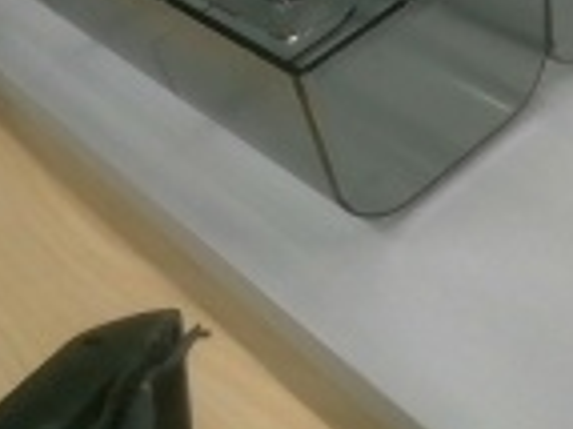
How far does pixel (234, 6) lie from the point of view of this shot?
A. 15.6 cm
B. 99.5 cm
C. 53.7 cm
D. 29.0 cm
A
How far from pixel (266, 22) is pixel (298, 262)?
A. 5.1 cm
B. 3.1 cm
C. 1.9 cm
D. 1.2 cm
A
Checking: how far is pixel (410, 362) from pixel (490, 46)?
A. 6.6 cm
B. 3.1 cm
C. 14.0 cm
A
Looking at this photo, what's the depth of pixel (390, 254)?
A. 17.5 cm
B. 9.4 cm
A
depth check: pixel (298, 262) vs pixel (410, 362), which is farther
A. pixel (410, 362)
B. pixel (298, 262)
B
From where the camera stands, is pixel (266, 22) or pixel (490, 46) closer?
A. pixel (266, 22)
B. pixel (490, 46)
A
Depth to pixel (474, 310), please.
A. 4.8 cm
B. 29.4 cm
C. 8.7 cm
D. 16.0 cm
D
